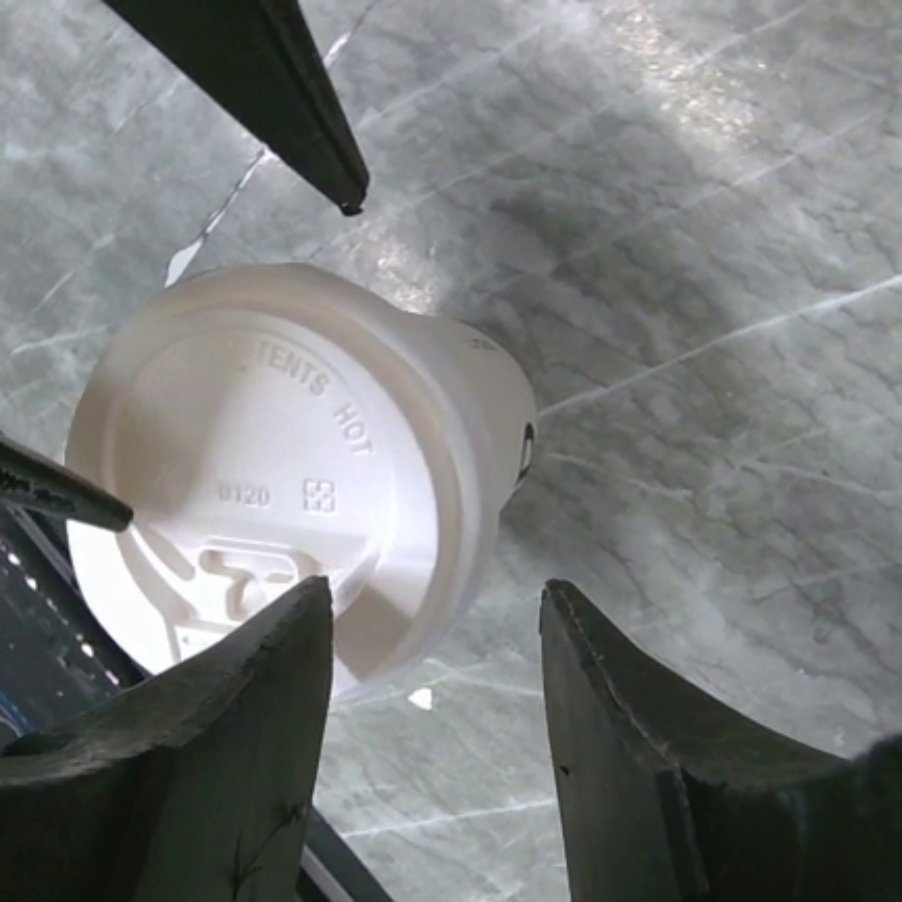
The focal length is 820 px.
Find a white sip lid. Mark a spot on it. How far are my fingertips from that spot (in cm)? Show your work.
Where the fingertips would meet: pixel (433, 597), depth ~ 14.9 cm
White sip lid: pixel (292, 428), depth ~ 14.7 cm
Ahead = object depth - fingertip depth = 14.7 - 14.9 = -0.2 cm
Right of the fingertips ~ -2.5 cm
Down from the fingertips ~ -3.0 cm
Total distance = sqrt(ahead**2 + right**2 + down**2) = sqrt((-0.2)**2 + (-2.5)**2 + (-3.0)**2) = 3.9 cm
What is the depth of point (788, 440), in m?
0.234
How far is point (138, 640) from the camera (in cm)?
16.2
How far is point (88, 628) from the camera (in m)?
0.348
